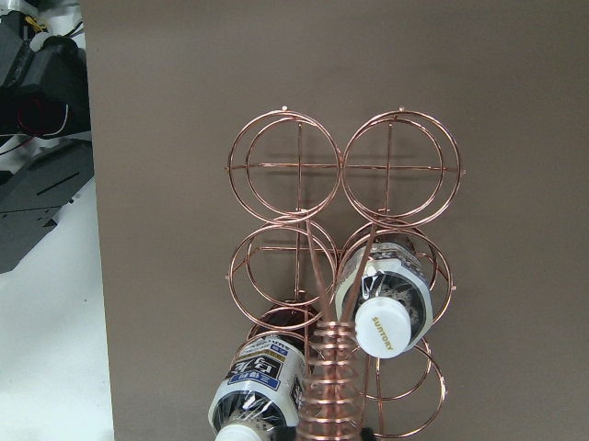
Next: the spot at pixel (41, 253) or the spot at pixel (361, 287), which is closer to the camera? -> the spot at pixel (361, 287)
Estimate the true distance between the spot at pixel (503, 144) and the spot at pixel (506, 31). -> 10.9cm
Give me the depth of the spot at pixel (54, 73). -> 45.0cm
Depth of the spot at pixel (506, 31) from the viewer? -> 41.6cm
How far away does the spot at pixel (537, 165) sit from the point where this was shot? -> 42.6cm
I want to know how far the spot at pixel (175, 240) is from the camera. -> 47.3cm
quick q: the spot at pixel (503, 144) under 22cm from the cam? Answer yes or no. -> no
